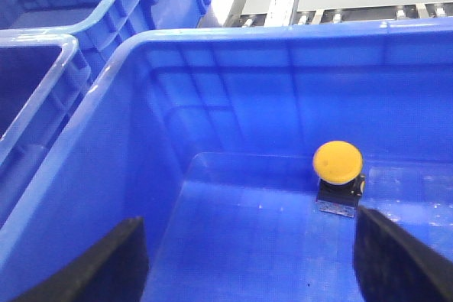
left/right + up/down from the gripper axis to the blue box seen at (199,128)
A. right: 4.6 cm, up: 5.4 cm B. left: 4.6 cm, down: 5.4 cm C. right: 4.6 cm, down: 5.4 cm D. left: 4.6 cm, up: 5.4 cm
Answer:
B
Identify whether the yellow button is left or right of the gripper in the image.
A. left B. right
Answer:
B
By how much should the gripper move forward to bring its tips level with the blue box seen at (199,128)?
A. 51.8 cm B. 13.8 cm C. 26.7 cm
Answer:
C
